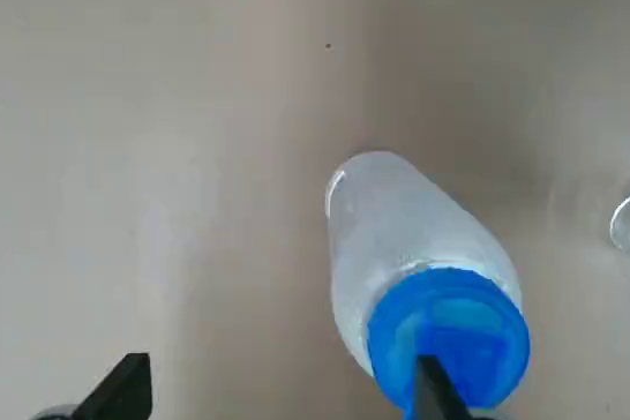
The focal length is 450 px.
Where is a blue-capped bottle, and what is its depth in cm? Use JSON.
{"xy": [426, 284], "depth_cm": 15.2}
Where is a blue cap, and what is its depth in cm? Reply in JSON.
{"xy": [449, 314], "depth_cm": 14.8}
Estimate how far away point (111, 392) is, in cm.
11.5
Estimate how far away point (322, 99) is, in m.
0.385
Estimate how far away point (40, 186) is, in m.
0.411
